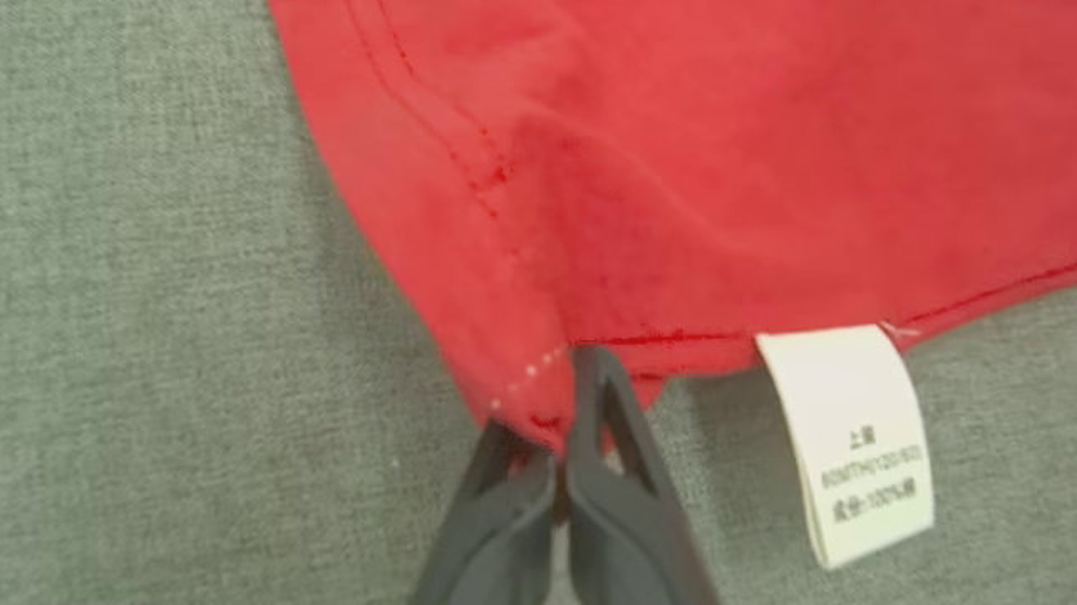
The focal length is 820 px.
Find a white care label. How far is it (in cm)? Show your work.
Pixel: (856, 444)
Endpoints: (826, 330), (885, 548)
Size in the image = sqrt((885 - 826)^2 + (548 - 330)^2) = 226 px
Physical size ≈ 3.0 cm
Depth = focal length * physical size / size in the image = 820 * 3.0 / 226 = 10.9 cm
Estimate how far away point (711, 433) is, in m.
0.122
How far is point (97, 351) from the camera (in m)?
0.112
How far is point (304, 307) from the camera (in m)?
0.118
